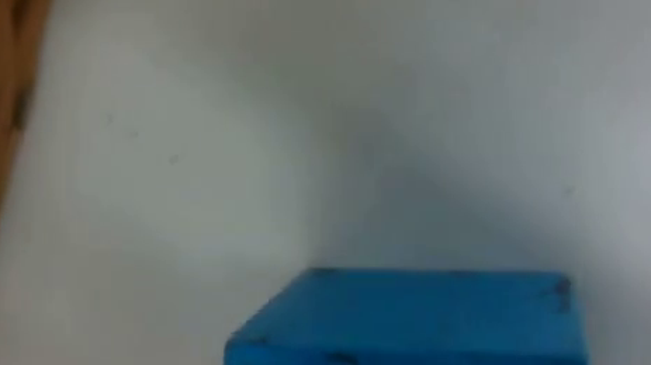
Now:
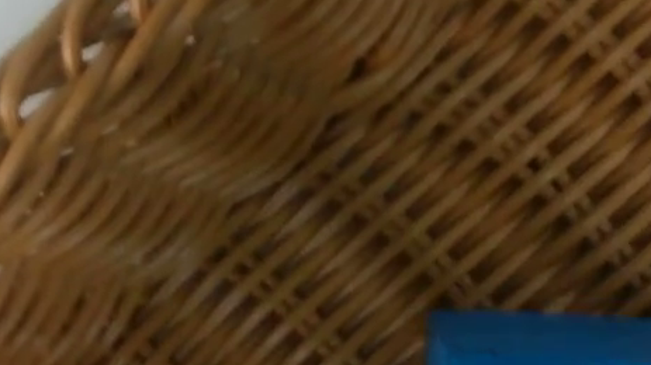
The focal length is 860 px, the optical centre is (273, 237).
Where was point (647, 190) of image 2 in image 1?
out of view
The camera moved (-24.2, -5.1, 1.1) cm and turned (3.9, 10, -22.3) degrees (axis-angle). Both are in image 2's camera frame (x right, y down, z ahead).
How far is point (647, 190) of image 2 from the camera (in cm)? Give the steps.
Match in image 1: out of view, so can't triangulate
Depth ≈ 15.2 cm
